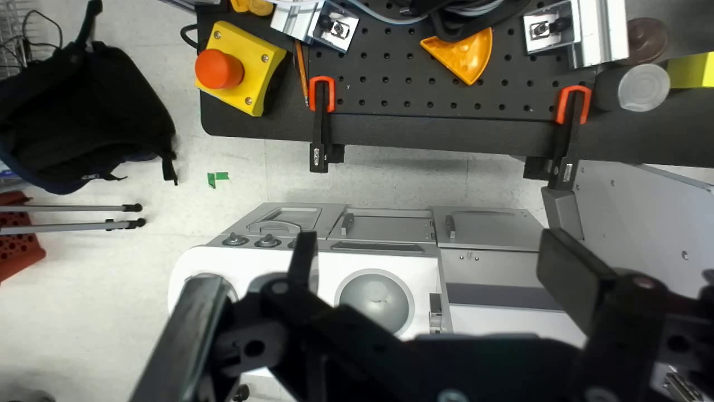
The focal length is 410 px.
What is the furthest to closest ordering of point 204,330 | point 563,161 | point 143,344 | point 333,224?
1. point 143,344
2. point 333,224
3. point 563,161
4. point 204,330

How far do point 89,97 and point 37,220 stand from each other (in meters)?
0.679

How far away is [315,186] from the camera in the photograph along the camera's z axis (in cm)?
129.7

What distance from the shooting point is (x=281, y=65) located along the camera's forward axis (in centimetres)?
49.6

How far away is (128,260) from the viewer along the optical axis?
5.044 feet

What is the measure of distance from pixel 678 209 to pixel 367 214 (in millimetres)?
781

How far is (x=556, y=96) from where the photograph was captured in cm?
44.1

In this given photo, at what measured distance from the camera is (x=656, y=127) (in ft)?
1.446

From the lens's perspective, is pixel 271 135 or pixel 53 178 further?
pixel 53 178

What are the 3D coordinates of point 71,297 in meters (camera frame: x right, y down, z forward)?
(-1.134, 0.383, 1.632)

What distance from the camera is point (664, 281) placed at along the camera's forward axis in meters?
0.442

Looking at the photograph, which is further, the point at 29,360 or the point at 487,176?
the point at 29,360

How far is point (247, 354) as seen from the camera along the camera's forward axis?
112mm

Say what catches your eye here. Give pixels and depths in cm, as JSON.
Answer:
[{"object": "sink", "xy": [374, 304], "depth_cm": 86.0}]

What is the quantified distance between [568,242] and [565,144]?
1.121 ft

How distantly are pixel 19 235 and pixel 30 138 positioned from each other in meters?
0.667

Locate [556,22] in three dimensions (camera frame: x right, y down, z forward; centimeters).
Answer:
(20.2, -18.1, 41.3)

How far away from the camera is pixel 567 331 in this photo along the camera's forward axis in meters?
0.624
